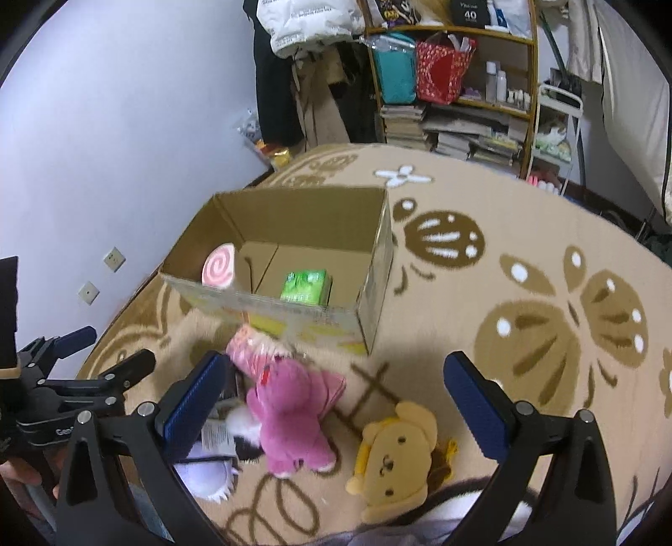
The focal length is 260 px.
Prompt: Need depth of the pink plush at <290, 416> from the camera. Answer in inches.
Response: 7.8 inches

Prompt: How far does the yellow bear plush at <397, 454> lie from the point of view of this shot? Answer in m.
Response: 0.169 metres

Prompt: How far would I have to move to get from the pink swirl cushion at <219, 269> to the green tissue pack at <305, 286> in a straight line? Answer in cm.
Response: 11.6 centimetres

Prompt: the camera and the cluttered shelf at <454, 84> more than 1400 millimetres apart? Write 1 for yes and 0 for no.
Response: 0

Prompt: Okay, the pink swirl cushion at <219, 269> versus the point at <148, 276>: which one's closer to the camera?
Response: the pink swirl cushion at <219, 269>

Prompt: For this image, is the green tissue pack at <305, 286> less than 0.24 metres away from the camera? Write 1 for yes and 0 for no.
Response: 0

